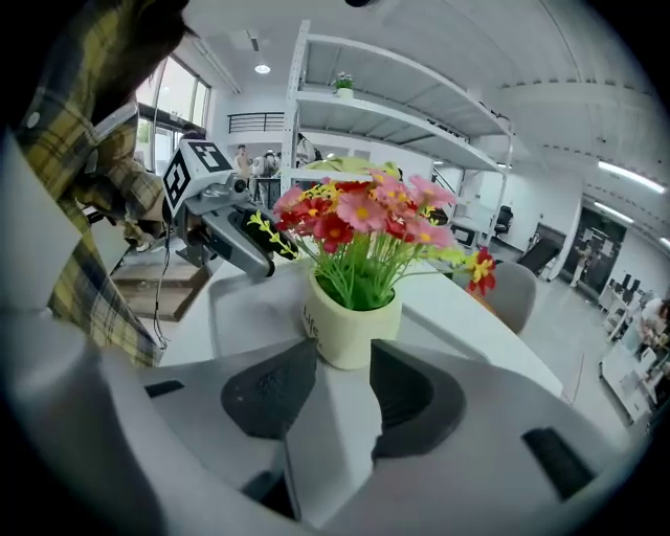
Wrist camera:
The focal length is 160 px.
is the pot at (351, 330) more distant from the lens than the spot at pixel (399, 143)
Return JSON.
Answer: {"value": false}
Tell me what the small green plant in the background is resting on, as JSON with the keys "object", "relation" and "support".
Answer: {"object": "small green plant", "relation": "on", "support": "white metal shelf"}
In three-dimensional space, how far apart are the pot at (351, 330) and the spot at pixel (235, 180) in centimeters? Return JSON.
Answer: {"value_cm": 23.0}
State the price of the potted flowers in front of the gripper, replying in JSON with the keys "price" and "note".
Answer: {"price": null, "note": "The price can't be told from the photo."}
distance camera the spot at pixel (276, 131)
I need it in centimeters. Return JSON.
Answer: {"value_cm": 518.5}
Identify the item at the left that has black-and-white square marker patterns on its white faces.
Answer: It is a gripper device with a white marker cube mounted on it.
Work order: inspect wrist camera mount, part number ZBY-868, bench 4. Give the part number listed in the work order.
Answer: ZBY-868
